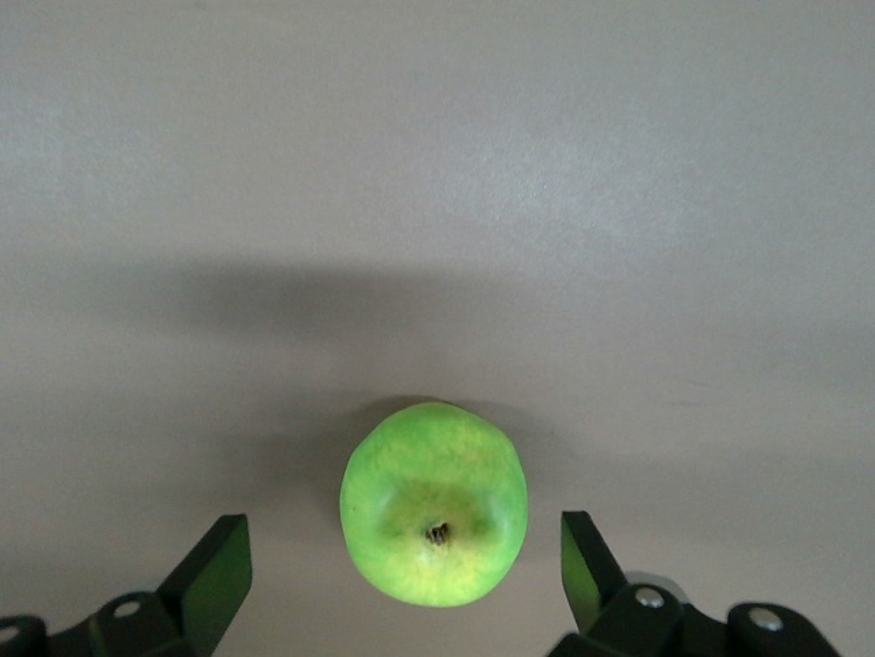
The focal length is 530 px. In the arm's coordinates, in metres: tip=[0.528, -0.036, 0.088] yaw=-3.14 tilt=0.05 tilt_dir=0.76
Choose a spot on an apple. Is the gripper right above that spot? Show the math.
Apple: at (434, 504)
Spot straight below the gripper: (412, 484)
Gap right in the picture ≈ 0.007 m
Gap up in the picture ≈ -0.007 m
Picture right, in the arm's axes = (cos(yaw), sin(yaw)) = (cos(-3.14), sin(-3.14)) = (-1.000, -0.002)
Picture up, in the arm's axes = (-sin(yaw), cos(yaw)) = (0.002, -1.000)
Move = gap right × picture right + gap up × picture up = 0.007 × (-1.000, -0.002) + (-0.007) × (0.002, -1.000) = (-0.007, 0.007) m
Goal = tip + move = (0.528, -0.036) + (-0.007, 0.007) = (0.521, -0.029) m
Length of the move = √((-0.007)² + 0.007²) = 0.010 m
Lined up (within 0.02 m)? 0.010 < 0.02, so yes
